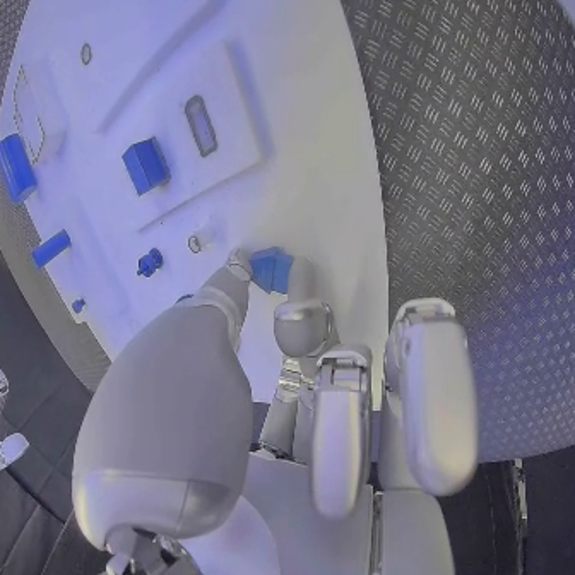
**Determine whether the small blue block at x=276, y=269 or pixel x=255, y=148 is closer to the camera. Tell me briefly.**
Pixel x=255, y=148 is the nearer one.

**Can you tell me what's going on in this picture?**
A grey robot hand pinches a blue piece between its fingertips above a white table scattered with other blue parts, with textured metallic material behind it.

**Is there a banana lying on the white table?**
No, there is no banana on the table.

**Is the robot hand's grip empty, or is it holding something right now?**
Holding something

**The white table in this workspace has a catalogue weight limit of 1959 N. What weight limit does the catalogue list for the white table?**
1959 N

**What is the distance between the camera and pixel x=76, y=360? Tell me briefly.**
About 0.321 m.

